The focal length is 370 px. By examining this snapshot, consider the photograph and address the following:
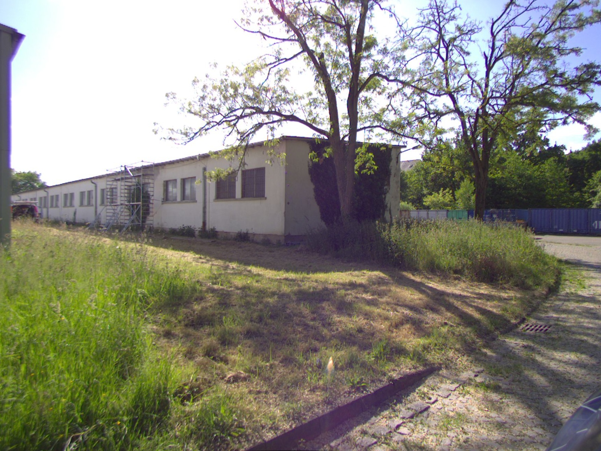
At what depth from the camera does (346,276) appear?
826 centimetres

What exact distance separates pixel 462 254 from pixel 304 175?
326 inches

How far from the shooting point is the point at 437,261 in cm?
1021

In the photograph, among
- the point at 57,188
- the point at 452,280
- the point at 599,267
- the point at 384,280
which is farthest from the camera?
the point at 57,188

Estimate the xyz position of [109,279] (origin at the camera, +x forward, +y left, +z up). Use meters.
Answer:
(5.28, 2.74, -0.75)

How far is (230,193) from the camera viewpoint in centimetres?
1871

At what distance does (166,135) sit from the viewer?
12.6m

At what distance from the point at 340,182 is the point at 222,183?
7157mm

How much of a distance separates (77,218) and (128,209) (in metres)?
14.8

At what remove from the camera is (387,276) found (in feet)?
29.7

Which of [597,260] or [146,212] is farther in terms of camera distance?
[146,212]

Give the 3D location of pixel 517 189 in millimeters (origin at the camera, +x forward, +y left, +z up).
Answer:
(59302, -34089, 5444)

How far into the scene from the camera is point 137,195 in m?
25.9

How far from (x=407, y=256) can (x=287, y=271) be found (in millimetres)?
3761

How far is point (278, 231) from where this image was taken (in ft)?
53.1

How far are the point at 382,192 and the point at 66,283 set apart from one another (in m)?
18.6

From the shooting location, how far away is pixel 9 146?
639 centimetres

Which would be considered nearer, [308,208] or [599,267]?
[599,267]

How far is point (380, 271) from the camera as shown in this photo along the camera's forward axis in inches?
385

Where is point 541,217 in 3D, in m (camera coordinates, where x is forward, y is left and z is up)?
(39.36, -25.01, 0.81)

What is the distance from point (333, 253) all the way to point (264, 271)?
4320mm

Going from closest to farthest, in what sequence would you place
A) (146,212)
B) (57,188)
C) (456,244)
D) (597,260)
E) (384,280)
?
(384,280), (456,244), (597,260), (146,212), (57,188)

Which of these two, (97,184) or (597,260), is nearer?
(597,260)
